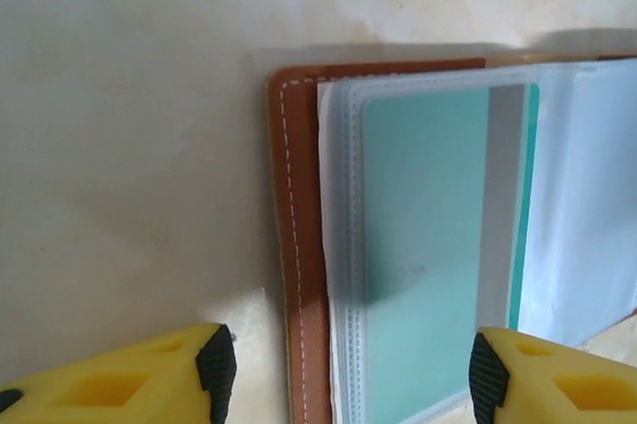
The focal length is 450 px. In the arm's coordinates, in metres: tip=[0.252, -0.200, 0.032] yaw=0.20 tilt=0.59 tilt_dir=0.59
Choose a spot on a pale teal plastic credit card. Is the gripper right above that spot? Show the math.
Pale teal plastic credit card: at (423, 247)
Spot straight below the gripper: (329, 325)
Error right in the picture: about 0.024 m
Error up in the picture: about 0.014 m
Picture right, in the arm's axes = (cos(yaw), sin(yaw)) = (cos(0.20), sin(0.20)) = (0.980, 0.199)
Picture up, in the arm's axes = (-sin(yaw), cos(yaw)) = (-0.199, 0.980)
Move = error right * picture right + error up * picture up = 0.024 * (0.980, 0.199) + 0.014 * (-0.199, 0.980) = (0.021, 0.018) m
Target = tip + move = (0.252, -0.200) + (0.021, 0.018) = (0.273, -0.182) m
Length of the move = sqrt(0.021^2 + 0.018^2) = 0.028 m
Lined up (within 0.02 m)? 0.028 >= 0.02, so no
